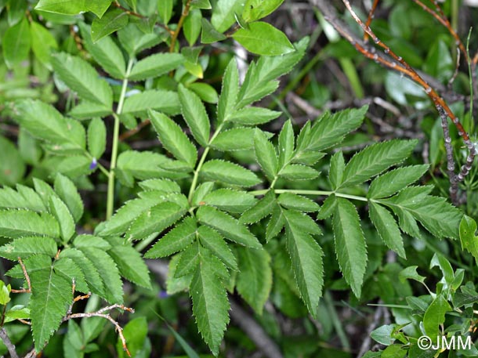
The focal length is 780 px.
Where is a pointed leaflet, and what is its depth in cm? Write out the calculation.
Pixel: (305, 262)
Edge pixels: (290, 210), (315, 315)
Span in pixels = √((315 − 290)² + (315 − 210)²) = 108 px
Actual span ≈ 6.0 cm
Distance from the camera = focal length × actual span / span in pixels = 780 × 6.0 / 108 = 43.3 cm
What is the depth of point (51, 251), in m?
0.442
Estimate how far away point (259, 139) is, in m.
0.457
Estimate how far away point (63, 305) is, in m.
0.412
